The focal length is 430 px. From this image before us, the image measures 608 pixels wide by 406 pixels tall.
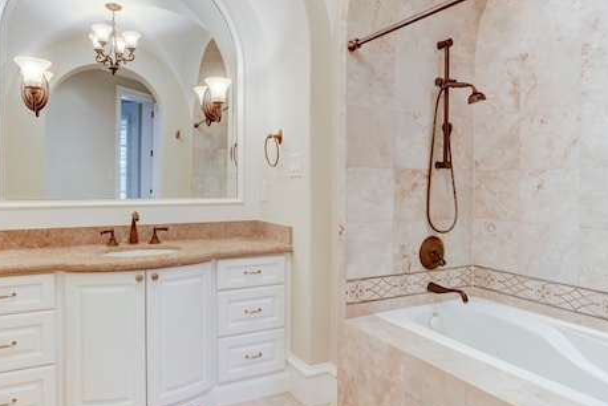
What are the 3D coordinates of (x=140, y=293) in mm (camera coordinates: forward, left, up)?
(2013, 767, -425)

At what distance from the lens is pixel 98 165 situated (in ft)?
8.19

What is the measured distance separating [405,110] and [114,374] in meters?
1.98

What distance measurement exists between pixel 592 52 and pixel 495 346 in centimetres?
158

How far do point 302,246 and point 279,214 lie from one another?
1.06ft

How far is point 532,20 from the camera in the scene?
91.1 inches

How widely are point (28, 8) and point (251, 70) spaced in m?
1.26

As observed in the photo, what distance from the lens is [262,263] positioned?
2.39m

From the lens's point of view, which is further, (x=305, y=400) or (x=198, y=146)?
(x=198, y=146)

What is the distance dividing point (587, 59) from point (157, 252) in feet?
8.01

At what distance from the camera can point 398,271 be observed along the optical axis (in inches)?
94.9

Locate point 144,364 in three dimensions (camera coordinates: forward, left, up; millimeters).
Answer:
(2037, 756, -762)

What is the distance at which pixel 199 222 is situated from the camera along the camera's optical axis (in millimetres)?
2672

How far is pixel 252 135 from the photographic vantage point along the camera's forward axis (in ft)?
9.19

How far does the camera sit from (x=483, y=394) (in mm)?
1459

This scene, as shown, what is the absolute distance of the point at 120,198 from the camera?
8.26ft

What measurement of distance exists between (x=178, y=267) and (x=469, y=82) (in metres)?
2.01

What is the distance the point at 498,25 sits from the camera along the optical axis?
8.20 feet

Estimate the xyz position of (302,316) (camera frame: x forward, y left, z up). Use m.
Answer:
(2.37, 0.01, -0.62)
